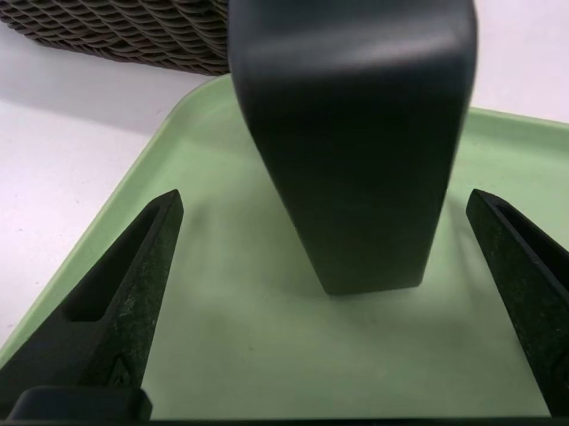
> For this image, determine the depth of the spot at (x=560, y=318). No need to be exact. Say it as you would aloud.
Eight centimetres
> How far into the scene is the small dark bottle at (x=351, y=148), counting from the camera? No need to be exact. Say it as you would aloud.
Six centimetres
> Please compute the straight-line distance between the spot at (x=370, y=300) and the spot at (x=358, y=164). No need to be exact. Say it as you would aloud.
Eight centimetres
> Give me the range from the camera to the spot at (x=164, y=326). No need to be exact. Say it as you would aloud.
Fifteen centimetres
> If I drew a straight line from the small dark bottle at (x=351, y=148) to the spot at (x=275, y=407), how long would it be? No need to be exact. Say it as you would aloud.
Ten centimetres
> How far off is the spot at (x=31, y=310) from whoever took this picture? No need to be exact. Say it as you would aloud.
Sixteen centimetres
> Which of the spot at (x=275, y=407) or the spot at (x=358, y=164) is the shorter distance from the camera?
The spot at (x=358, y=164)
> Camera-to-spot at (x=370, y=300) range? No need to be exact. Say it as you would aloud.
Fourteen centimetres
